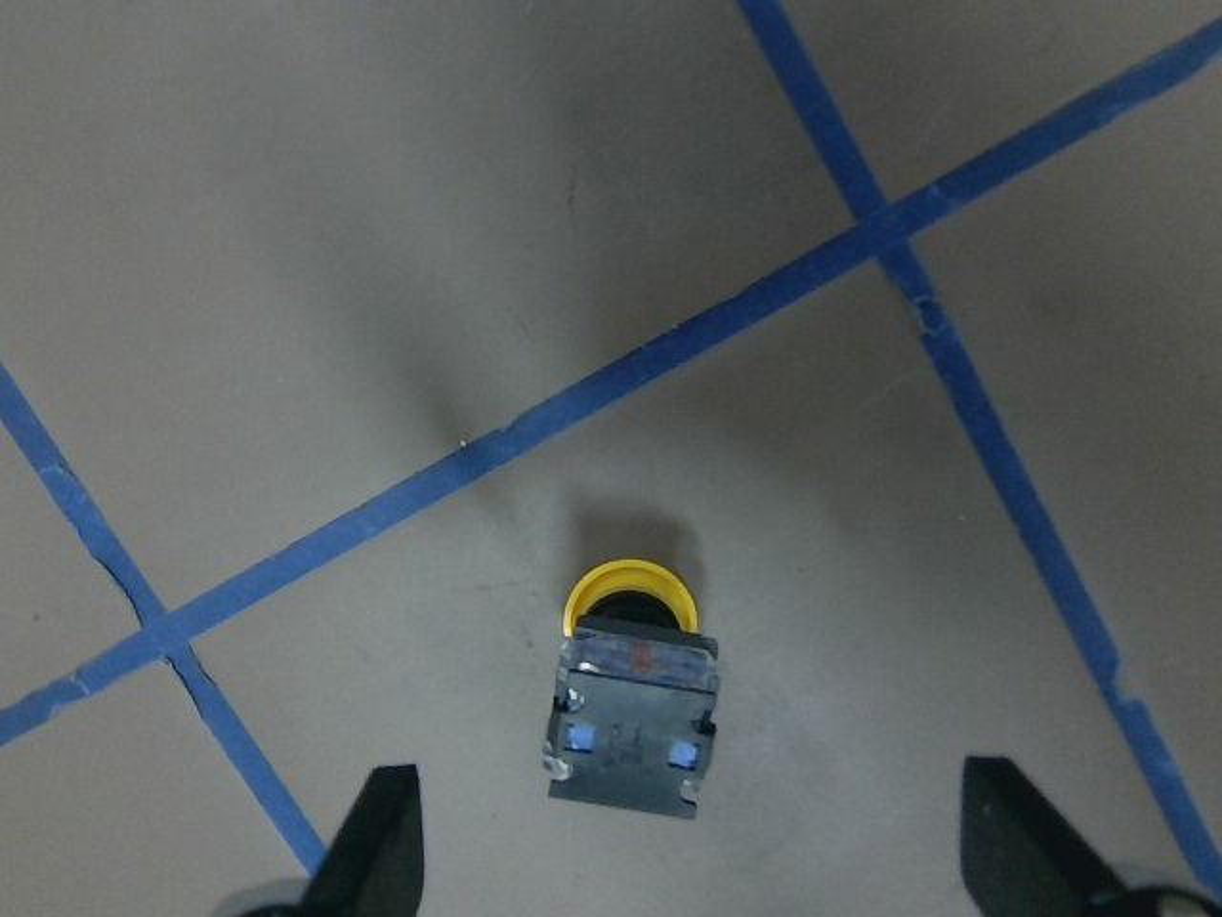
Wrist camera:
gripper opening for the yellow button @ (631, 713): 3.6cm
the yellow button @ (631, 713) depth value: 19.7cm
